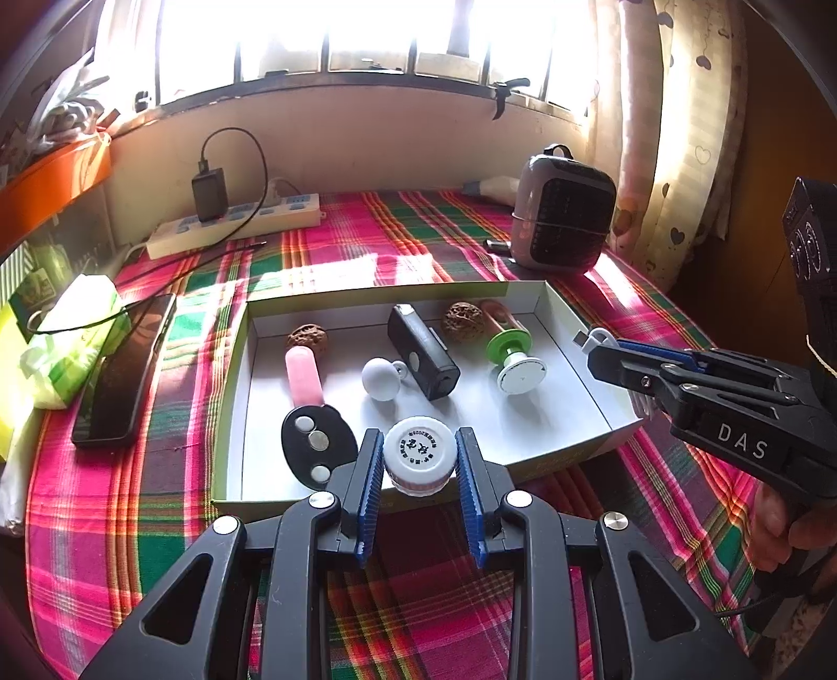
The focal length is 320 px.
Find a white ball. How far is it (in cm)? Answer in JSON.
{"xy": [379, 376], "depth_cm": 18.3}
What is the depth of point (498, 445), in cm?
18.1
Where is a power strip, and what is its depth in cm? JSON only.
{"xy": [294, 211], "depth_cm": 35.8}
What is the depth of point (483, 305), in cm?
24.8
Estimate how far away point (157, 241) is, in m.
0.30
